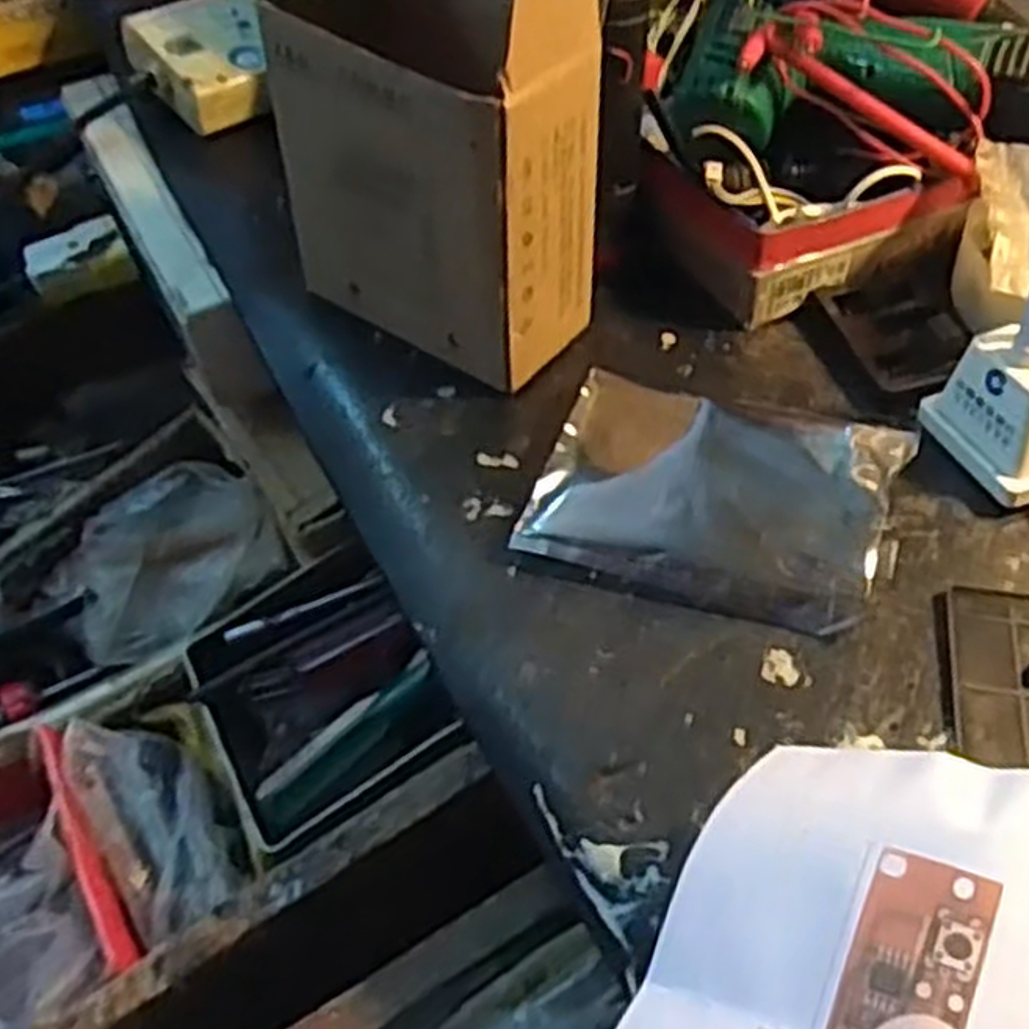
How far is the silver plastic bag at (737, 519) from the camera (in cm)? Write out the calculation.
Edges: (538, 477), (884, 556)
Actual size ≈ 12.9 cm
Size in the image = √((884 - 538)² + (556 - 477)²) = 355 px
Focal length ≈ 1100 px
Distance from the camera = focal length · actual size / size in the image = 1100 · 12.9 / 355 = 40.0 cm
